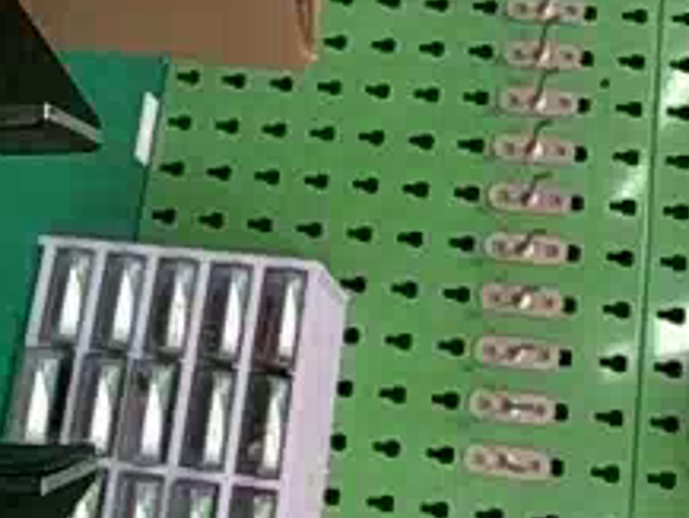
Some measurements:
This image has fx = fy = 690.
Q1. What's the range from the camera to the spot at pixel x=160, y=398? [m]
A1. About 0.556 metres

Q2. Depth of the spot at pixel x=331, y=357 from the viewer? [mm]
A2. About 681 millimetres

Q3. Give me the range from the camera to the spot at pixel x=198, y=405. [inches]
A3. About 22.4 inches

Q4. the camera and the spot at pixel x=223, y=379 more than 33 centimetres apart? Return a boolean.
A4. True

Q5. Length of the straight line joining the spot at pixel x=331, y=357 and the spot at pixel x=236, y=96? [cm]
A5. About 33.7 centimetres

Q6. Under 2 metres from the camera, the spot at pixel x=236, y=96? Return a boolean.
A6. True

